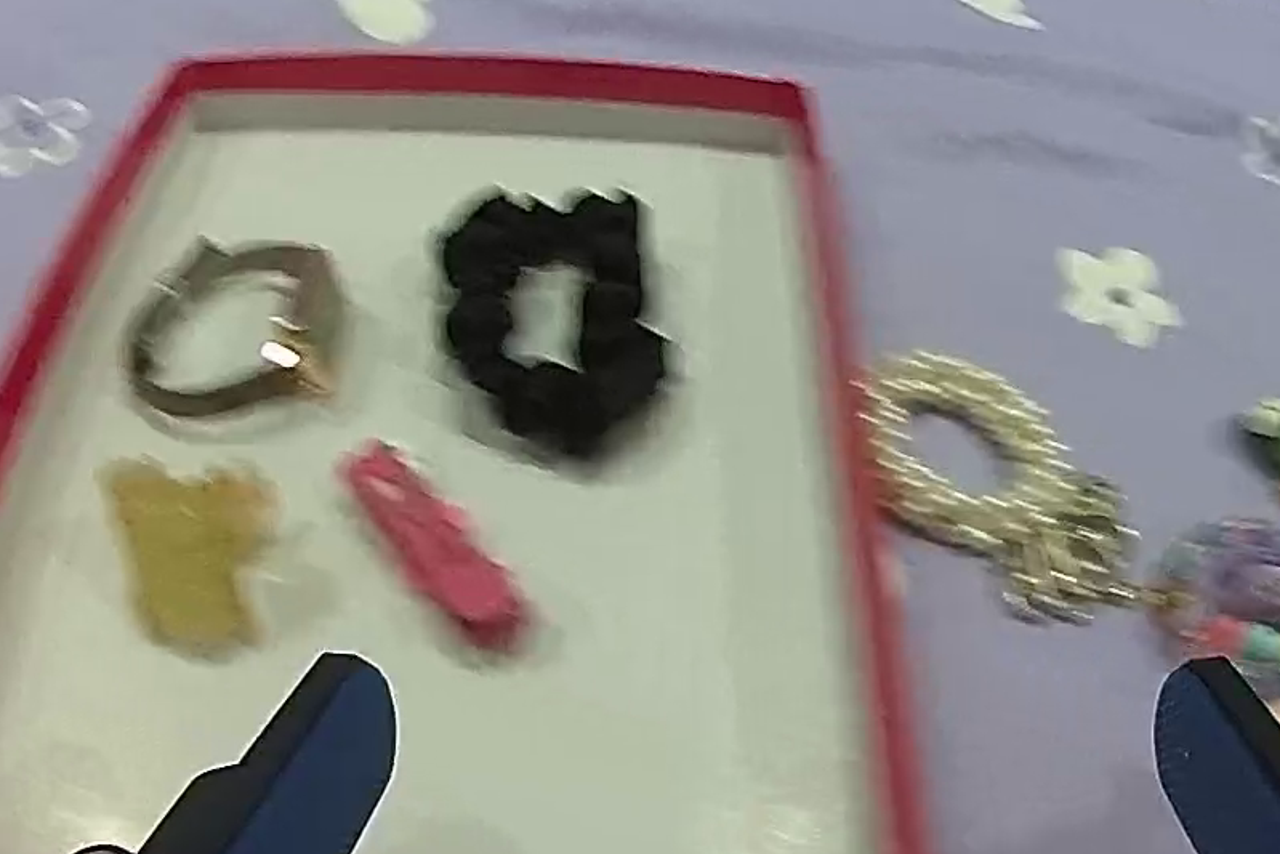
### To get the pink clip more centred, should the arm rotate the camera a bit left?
yes

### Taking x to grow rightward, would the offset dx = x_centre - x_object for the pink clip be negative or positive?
positive

